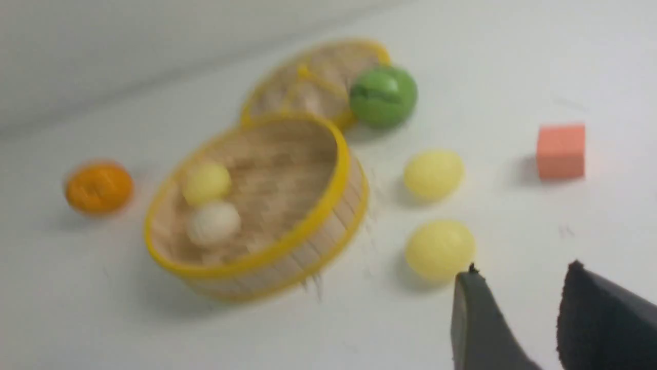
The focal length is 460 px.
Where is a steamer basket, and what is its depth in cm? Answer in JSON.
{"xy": [297, 197], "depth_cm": 45.1}
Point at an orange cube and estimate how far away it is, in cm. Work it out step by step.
Pixel: (562, 139)
Opposite edges: (560, 125), (560, 179)
Apparent size = 179 - 125 = 54 px
Actual size ~ 4.5 cm
Depth = focal length * actual size / apparent size = 460 * 4.5 / 54 = 38.3 cm
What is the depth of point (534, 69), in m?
0.477
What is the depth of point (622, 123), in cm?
40.0
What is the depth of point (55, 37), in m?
0.702
